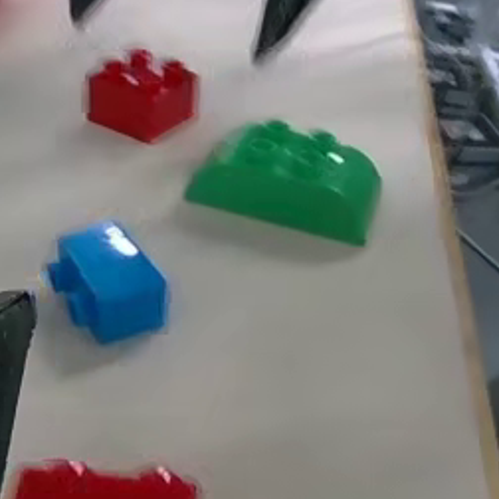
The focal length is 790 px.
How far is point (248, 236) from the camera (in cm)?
25.2
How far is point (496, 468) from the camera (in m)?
0.183
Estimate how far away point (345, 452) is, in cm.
18.3
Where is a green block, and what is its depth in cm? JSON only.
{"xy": [274, 173], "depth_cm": 25.1}
